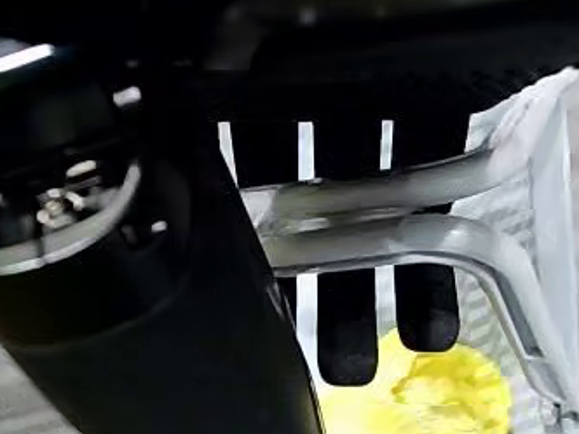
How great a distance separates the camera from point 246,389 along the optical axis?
62 mm

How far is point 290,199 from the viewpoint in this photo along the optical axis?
85 mm

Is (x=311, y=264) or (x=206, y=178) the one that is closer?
(x=206, y=178)

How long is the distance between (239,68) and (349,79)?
1.3cm

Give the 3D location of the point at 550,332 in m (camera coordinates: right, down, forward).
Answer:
(0.060, 0.027, 0.117)

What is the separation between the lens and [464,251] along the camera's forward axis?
3.26 inches

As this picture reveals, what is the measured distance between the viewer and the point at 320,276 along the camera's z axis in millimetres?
123

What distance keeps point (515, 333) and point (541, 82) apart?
0.06 m

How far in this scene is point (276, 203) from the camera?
0.281 feet

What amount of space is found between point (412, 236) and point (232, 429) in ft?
0.13

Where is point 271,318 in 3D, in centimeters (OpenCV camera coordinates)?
(-0.2, 1.2, 6.2)

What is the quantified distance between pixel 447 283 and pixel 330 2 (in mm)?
92

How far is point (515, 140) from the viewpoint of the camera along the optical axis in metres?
0.08

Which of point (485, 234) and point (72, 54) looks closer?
point (72, 54)

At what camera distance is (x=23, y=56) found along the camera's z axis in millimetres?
52

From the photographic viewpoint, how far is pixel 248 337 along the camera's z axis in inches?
2.35
